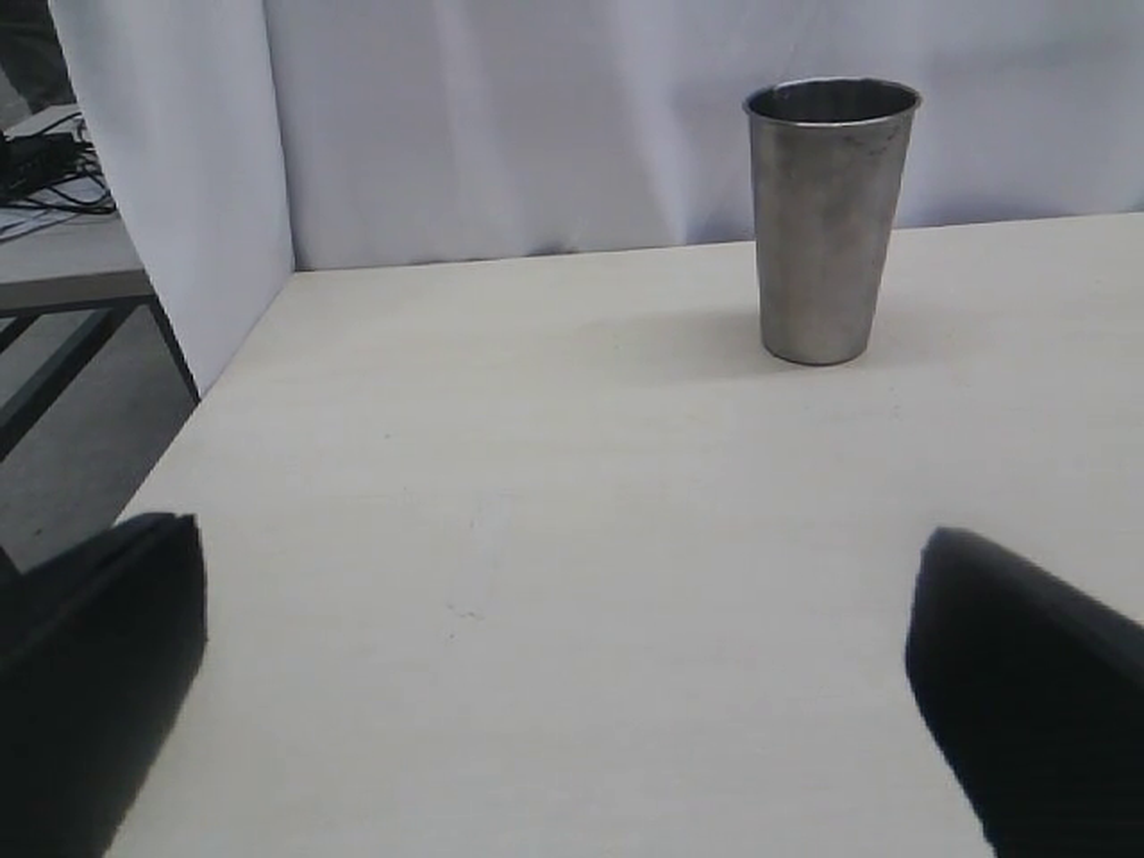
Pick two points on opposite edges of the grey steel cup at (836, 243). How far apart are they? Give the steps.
Physical size ≈ 16.0 cm
Edge pixels: (831, 78), (840, 361)
Apparent size = √((840 − 831)² + (361 − 78)²) = 283 px
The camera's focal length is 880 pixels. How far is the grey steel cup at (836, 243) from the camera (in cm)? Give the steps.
Depth = focal length × physical size / apparent size = 880 × 16.0 / 283 = 49.8 cm
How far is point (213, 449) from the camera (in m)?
0.505
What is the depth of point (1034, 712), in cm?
9.4
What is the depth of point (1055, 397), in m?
0.464
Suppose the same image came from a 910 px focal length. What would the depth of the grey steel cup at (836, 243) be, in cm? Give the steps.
Depth = focal length × physical size / apparent size = 910 × 16.0 / 283 = 51.4 cm
